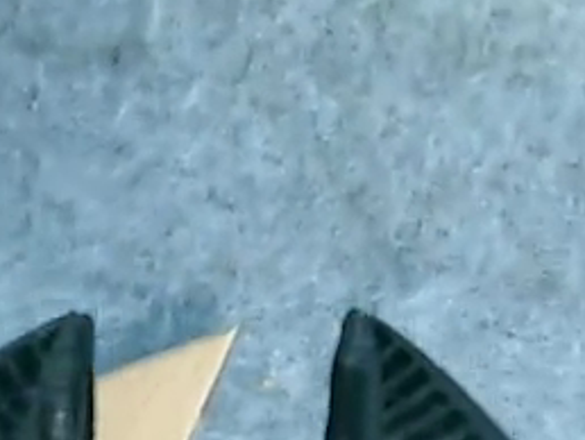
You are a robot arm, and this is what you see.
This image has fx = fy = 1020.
Depth to the point at 291,280, please.
[a] 0.200 m
[b] 0.131 m
[c] 0.086 m
=> a
Can you measure the point at 187,432 to the point at 345,295?
[a] 0.040 m
[b] 0.081 m
=> a
Need depth of the point at 139,225 from the camera.
[a] 0.192 m
[b] 0.391 m
=> a
